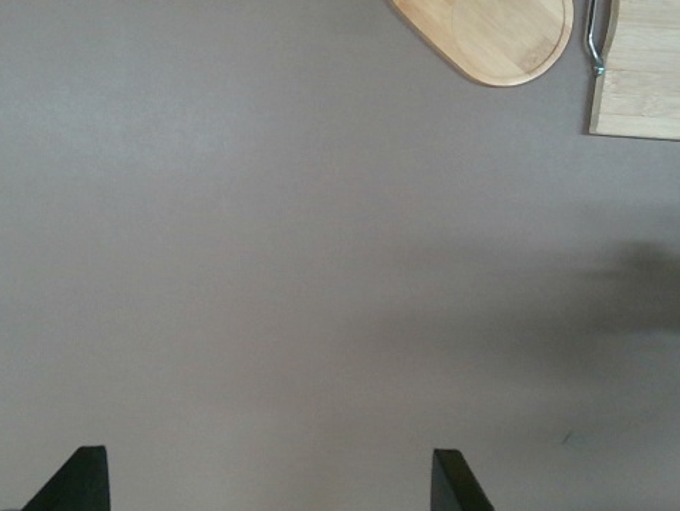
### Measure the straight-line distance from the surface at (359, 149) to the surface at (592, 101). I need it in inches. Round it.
The real-world distance between the surface at (359, 149) and the surface at (592, 101) is approximately 10 in.

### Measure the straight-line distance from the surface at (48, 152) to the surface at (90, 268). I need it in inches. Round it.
The real-world distance between the surface at (48, 152) and the surface at (90, 268) is approximately 5 in.

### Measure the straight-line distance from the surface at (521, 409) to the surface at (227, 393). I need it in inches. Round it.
The real-world distance between the surface at (521, 409) and the surface at (227, 393) is approximately 14 in.

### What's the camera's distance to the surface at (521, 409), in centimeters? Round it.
Along the camera's viewing axis, the surface at (521, 409) is 67 cm out.

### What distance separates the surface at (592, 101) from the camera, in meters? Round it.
In camera coordinates, the surface at (592, 101) has a depth of 0.62 m.

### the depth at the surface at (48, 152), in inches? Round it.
Seen from the camera, the surface at (48, 152) lies at a depth of 23 in.

